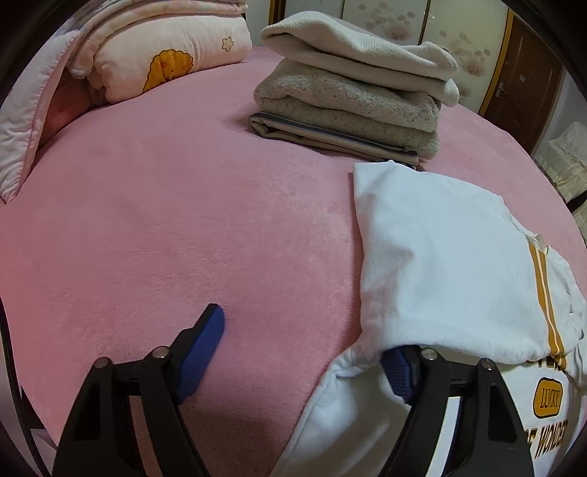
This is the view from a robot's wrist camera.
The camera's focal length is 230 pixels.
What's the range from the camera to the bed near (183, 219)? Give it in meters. About 0.148 metres from the camera.
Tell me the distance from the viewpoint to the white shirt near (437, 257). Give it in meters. 0.124 metres from the camera.
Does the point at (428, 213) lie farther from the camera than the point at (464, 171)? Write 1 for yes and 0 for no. 0
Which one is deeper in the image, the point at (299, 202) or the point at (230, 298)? It would be the point at (299, 202).
